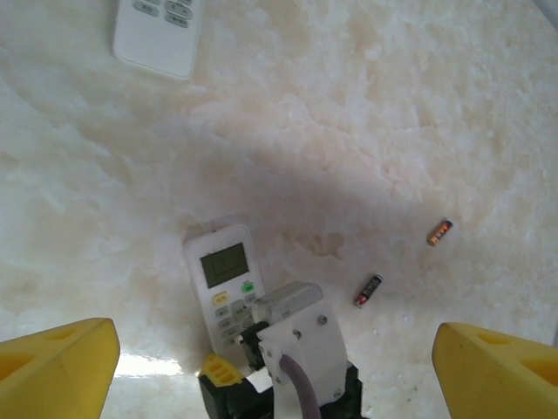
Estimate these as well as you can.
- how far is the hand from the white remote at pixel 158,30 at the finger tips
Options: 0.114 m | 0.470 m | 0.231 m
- 0.231 m
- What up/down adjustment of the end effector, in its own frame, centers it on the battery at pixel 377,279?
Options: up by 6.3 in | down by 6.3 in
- down by 6.3 in
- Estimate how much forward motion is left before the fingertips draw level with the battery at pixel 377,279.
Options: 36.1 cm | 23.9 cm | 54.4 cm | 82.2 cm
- 23.9 cm
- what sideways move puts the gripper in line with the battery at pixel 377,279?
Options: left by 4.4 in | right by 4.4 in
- right by 4.4 in
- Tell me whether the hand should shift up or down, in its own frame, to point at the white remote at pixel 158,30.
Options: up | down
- up
